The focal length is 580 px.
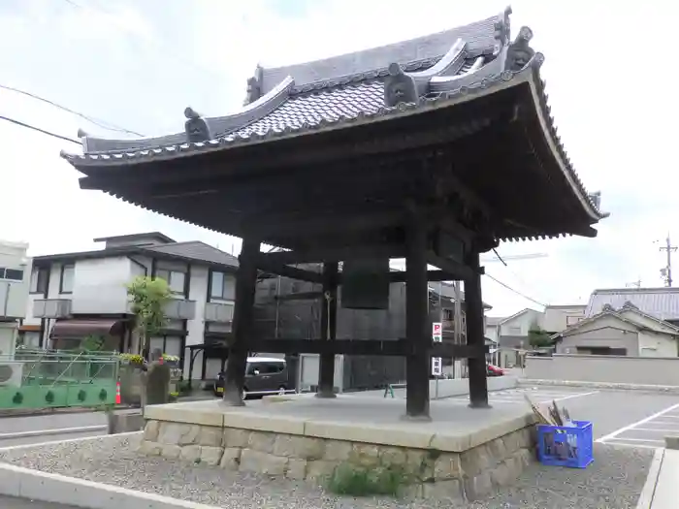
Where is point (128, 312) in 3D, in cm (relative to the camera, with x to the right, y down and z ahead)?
(-1006, 277, 2747)

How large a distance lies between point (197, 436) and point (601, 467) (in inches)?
214

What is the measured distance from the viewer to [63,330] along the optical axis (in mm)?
29000

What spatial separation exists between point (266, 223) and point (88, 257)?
2479cm

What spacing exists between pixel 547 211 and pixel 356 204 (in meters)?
2.84

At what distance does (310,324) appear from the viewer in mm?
21797

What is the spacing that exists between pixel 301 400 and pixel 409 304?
125 inches

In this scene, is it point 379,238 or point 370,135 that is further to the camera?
point 379,238

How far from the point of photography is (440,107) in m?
5.49

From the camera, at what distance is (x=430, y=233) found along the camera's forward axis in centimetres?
733

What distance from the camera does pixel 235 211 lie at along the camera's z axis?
335 inches

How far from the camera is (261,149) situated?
259 inches

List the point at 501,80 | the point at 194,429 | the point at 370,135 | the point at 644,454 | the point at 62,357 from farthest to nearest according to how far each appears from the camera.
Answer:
the point at 62,357, the point at 644,454, the point at 194,429, the point at 370,135, the point at 501,80

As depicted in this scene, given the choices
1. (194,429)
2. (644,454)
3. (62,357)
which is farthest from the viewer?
(62,357)

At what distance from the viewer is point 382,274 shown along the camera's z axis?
8180mm

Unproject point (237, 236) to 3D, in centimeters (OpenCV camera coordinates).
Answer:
(-154, -28, 870)

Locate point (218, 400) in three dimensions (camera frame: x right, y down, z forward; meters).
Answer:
(-1.78, 2.16, 8.48)

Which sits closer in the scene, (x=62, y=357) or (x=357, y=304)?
(x=357, y=304)

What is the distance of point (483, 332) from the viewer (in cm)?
887

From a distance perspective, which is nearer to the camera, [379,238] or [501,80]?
[501,80]

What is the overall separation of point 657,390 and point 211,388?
23320mm

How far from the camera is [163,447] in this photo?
7.52 metres

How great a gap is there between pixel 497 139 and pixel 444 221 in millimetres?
1662
